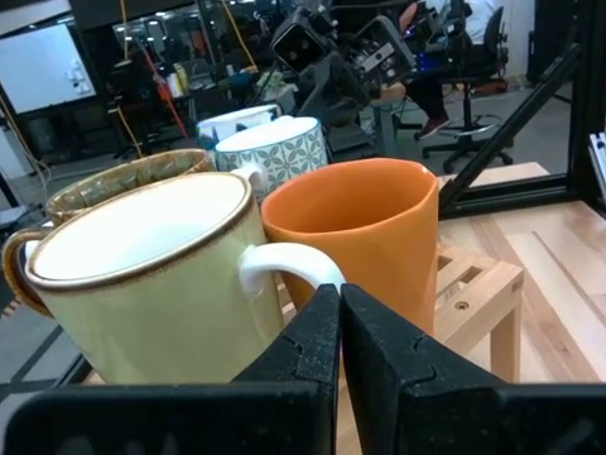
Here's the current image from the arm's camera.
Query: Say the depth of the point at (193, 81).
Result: about 381.1 cm
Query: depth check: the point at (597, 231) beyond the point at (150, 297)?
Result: yes
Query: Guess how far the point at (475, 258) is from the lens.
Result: about 30.0 cm
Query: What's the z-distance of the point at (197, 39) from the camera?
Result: about 422.5 cm
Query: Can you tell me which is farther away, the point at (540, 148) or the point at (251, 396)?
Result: the point at (540, 148)
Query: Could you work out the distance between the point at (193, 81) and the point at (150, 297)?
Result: about 405.1 cm
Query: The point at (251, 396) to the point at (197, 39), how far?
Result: about 475.1 cm
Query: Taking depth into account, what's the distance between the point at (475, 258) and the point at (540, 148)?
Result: about 337.7 cm
